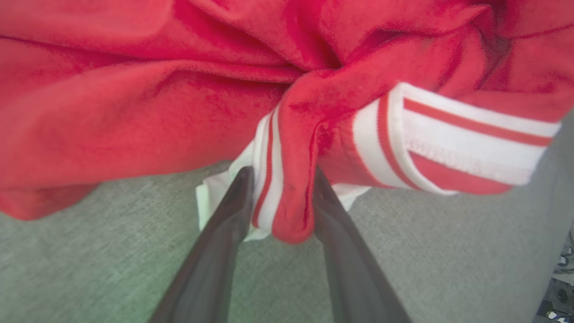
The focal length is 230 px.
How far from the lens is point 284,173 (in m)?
0.085

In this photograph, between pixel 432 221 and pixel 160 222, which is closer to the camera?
pixel 160 222

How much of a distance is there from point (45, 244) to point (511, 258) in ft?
0.785

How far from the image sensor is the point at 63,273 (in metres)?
0.084

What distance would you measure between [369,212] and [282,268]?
0.050 m

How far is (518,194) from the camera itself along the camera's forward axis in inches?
5.71

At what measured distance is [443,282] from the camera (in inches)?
4.68

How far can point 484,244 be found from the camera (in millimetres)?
130

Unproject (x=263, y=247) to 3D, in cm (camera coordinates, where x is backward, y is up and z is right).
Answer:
(-10.1, -3.8, -1.0)

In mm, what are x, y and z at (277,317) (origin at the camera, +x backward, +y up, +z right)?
(-96, -66, -4)

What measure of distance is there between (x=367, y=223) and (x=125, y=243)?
0.107 metres

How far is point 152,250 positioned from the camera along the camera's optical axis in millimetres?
92

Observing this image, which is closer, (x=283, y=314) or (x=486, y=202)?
(x=283, y=314)

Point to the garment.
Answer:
(132, 113)

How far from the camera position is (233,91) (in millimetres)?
95

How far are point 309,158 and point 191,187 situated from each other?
2.10 inches

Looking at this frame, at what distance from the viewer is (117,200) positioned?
0.093 meters
